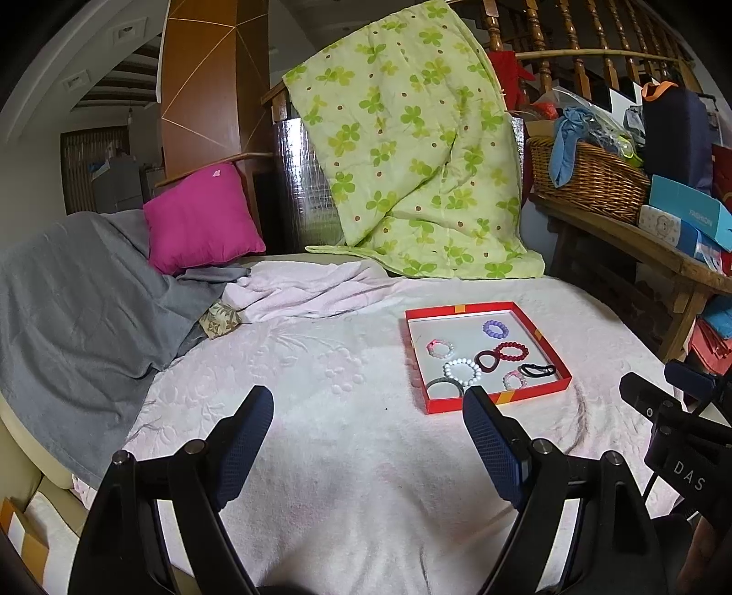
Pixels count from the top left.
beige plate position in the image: no beige plate in this image
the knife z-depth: no knife visible
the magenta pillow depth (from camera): 731 millimeters
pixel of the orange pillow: not in view
